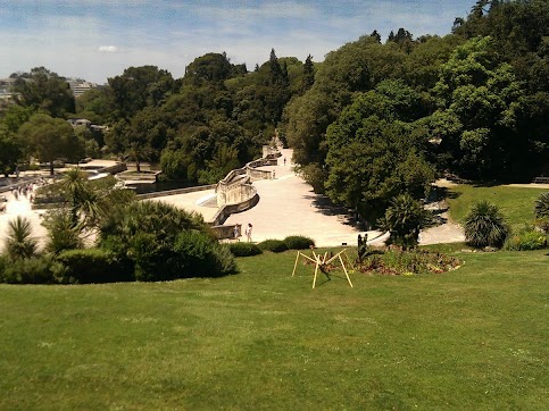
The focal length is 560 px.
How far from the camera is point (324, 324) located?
16.7 meters

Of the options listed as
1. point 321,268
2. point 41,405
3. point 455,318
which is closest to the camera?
point 41,405

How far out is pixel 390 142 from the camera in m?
38.5

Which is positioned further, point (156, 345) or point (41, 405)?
point (156, 345)

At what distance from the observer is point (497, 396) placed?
12197 mm

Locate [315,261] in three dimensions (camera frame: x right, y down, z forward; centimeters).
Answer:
(173, 239, 2399)

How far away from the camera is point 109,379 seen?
1232cm

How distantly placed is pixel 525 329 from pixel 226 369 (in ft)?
29.1

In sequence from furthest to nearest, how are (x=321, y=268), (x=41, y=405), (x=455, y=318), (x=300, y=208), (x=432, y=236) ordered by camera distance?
(x=300, y=208) → (x=432, y=236) → (x=321, y=268) → (x=455, y=318) → (x=41, y=405)

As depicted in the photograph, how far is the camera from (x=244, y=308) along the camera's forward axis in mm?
18290

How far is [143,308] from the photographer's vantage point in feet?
56.8

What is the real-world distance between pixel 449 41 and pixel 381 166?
28.0m

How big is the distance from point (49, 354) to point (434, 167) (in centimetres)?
3764

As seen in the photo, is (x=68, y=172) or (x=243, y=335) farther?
(x=68, y=172)

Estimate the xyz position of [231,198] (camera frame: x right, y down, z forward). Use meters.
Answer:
(-4.43, -0.76, 57.57)

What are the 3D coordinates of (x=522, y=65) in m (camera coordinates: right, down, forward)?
(22.01, -12.48, 50.86)

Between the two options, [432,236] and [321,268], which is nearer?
[321,268]

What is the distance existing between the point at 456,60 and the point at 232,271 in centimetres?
3442

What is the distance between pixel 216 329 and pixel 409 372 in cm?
532

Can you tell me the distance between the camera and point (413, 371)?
13.3 meters

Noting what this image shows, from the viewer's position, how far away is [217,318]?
16.6m

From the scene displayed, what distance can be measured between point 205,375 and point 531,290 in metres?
13.1

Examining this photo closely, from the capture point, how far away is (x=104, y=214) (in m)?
26.9
